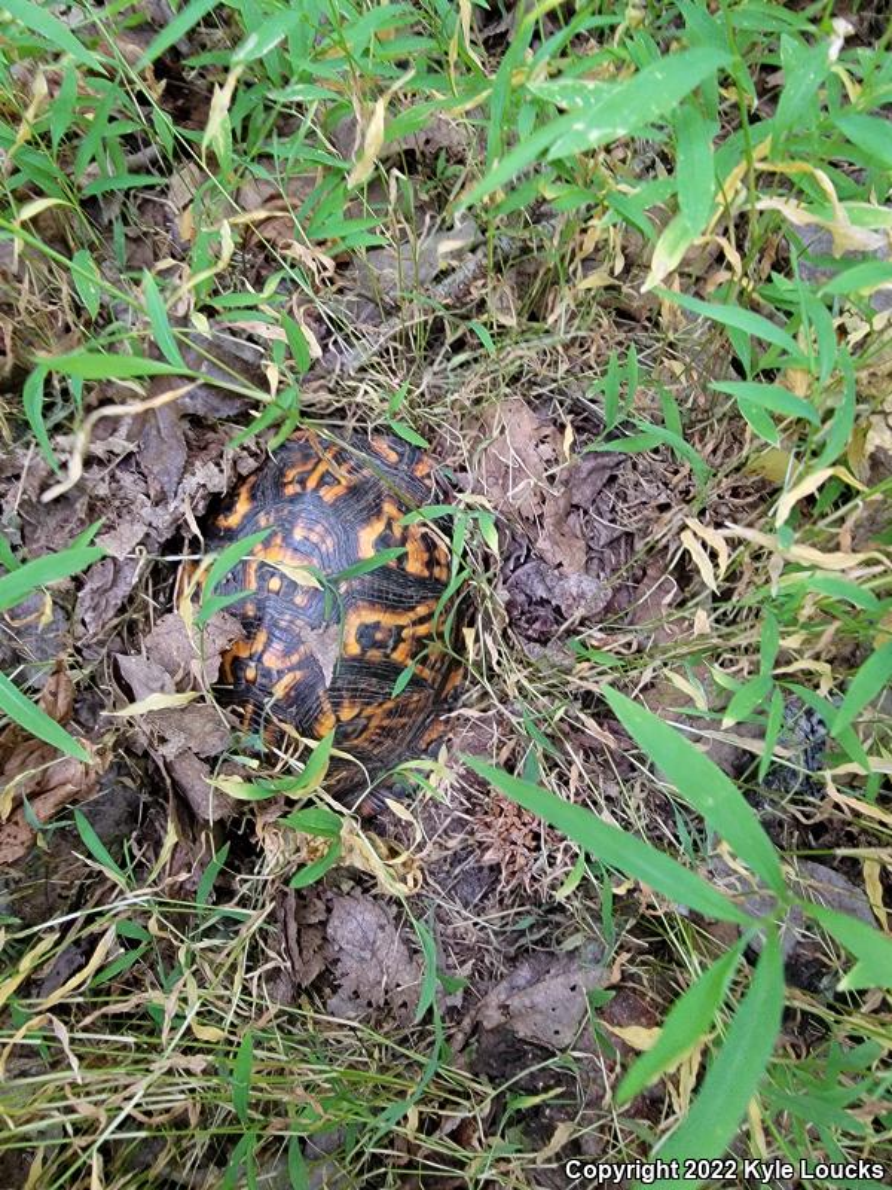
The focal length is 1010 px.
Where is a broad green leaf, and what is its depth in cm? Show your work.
Location: (614, 845)
Edge pixels: (466, 759), (751, 922)
Size in pixels = √((751 − 466)² + (922 − 759)²) = 328 px
Physical size ≈ 7.6 cm
Depth = focal length × physical size / size in pixels = 1010 × 7.6 / 328 = 23.4 cm
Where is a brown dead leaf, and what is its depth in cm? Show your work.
Location: (544, 998)
Edge pixels: (480, 1025), (607, 969)
Size in pixels = √((607 − 480)² + (1025 − 969)²) = 139 px
Physical size ≈ 5.5 cm
Depth = focal length × physical size / size in pixels = 1010 × 5.5 / 139 = 40.0 cm
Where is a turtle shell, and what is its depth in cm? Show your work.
Location: (345, 612)
Edge pixels: (318, 436), (354, 790)
Size in pixels = √((354 − 318)² + (790 − 436)²) = 356 px
Physical size ≈ 14.9 cm
Depth = focal length × physical size / size in pixels = 1010 × 14.9 / 356 = 42.3 cm
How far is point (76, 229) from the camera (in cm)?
41.8
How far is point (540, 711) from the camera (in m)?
0.422
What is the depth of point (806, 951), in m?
0.388
